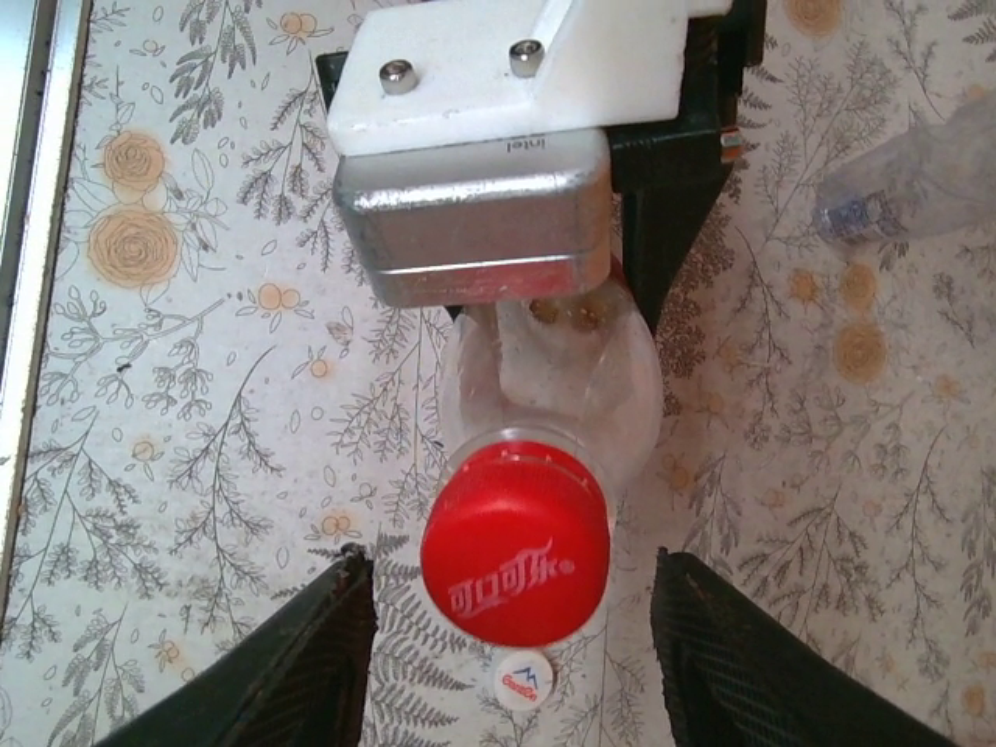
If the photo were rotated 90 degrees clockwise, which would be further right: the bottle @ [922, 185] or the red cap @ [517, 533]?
The bottle
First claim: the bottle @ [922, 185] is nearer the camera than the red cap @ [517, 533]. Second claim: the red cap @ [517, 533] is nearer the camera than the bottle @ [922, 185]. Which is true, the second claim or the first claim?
The second claim
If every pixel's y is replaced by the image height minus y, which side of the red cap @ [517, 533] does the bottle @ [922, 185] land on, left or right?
Right
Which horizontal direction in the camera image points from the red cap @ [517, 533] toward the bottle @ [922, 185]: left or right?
Right
